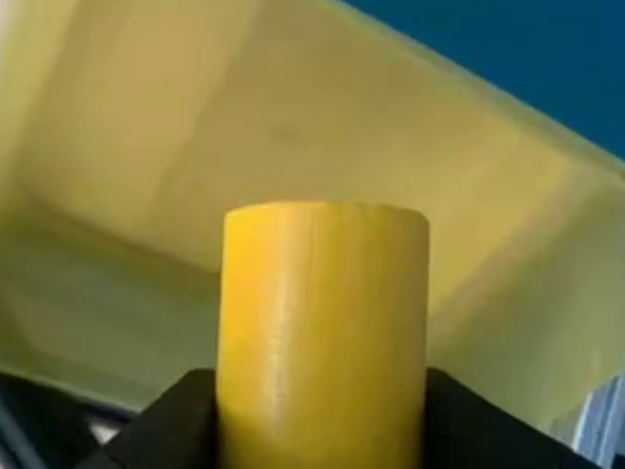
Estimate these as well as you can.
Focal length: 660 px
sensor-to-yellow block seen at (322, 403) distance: 0.078 metres
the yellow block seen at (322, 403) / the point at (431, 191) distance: 0.167 metres
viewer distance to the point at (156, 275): 0.235 metres
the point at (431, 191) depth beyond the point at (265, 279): 0.154 metres
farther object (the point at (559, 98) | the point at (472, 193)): The point at (472, 193)
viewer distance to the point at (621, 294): 0.215 metres
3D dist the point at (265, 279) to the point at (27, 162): 0.155 metres
